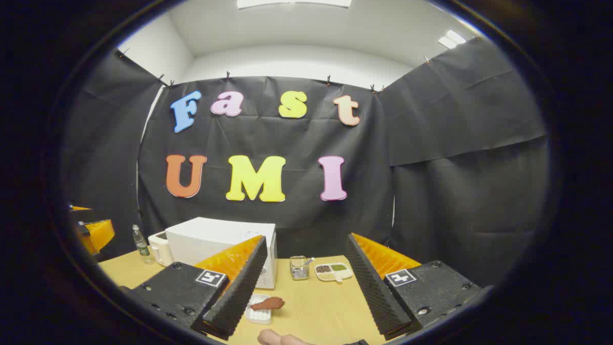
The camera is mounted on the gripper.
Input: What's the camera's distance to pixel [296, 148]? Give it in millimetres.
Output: 992
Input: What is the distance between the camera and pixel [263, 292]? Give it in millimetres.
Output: 431
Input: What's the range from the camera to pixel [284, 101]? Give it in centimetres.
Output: 102.3
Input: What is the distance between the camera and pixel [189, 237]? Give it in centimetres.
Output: 41.5
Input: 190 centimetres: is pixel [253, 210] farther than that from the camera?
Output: No
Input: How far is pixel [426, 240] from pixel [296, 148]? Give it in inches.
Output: 39.8
